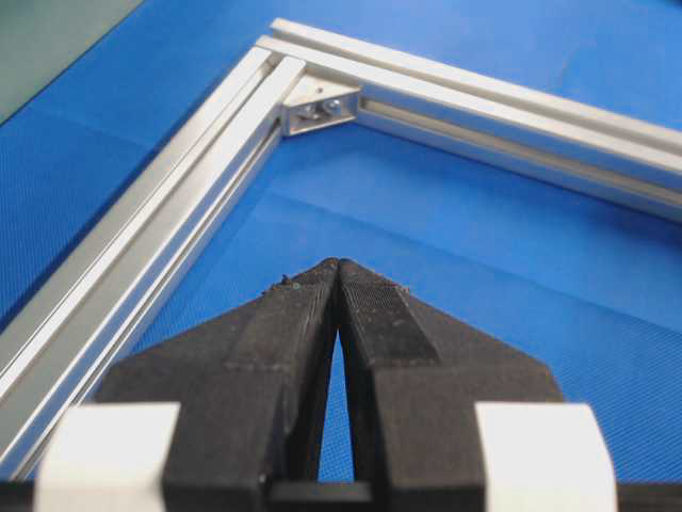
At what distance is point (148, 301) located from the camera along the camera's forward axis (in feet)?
0.831

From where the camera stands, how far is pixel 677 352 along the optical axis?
10.19 inches

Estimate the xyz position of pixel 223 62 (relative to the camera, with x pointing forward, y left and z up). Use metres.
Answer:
(0.371, 0.058, 0.103)

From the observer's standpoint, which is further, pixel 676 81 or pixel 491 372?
pixel 676 81

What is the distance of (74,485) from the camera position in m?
0.063

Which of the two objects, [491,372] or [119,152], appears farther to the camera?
[119,152]

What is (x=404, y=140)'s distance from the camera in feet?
1.093

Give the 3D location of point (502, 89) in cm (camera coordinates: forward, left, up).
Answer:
(30.7, -7.8, 7.3)

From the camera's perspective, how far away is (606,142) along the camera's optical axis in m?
0.290

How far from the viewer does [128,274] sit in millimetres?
241

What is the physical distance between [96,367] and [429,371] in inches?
7.15

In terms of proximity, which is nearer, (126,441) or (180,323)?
(126,441)

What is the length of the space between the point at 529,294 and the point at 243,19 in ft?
0.786

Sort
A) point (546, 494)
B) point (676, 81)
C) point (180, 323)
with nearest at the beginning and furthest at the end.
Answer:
1. point (546, 494)
2. point (180, 323)
3. point (676, 81)

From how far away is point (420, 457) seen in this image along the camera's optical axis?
0.065 metres

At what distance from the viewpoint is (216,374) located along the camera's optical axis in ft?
0.250

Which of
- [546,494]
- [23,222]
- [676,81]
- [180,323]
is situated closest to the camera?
[546,494]

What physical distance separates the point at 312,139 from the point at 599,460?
280 mm

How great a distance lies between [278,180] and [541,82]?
16.4cm

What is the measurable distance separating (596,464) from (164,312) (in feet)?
0.711

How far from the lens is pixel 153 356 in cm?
8.1

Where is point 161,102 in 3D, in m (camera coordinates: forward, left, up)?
(0.345, 0.085, 0.075)

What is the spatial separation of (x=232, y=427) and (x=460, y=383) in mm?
25
